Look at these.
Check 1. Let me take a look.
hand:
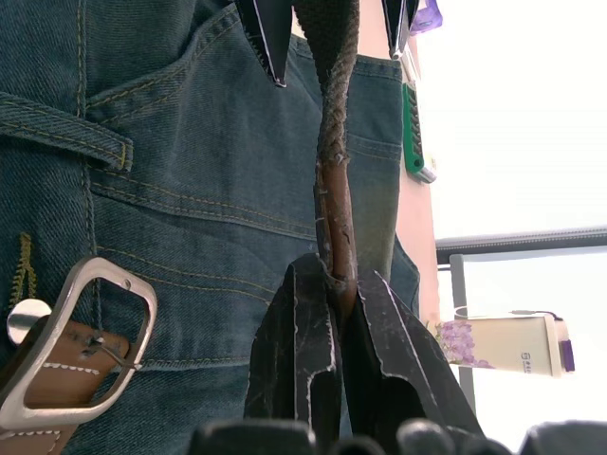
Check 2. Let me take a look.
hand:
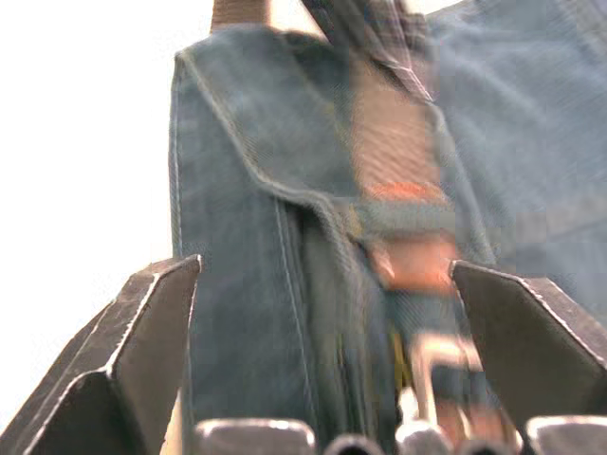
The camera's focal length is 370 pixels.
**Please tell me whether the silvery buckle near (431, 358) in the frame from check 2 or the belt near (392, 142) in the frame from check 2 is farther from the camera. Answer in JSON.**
{"value": "belt"}

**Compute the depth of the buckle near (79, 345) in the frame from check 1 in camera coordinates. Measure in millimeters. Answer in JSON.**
{"value_mm": 116}

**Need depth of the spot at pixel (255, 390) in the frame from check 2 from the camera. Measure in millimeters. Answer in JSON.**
{"value_mm": 121}

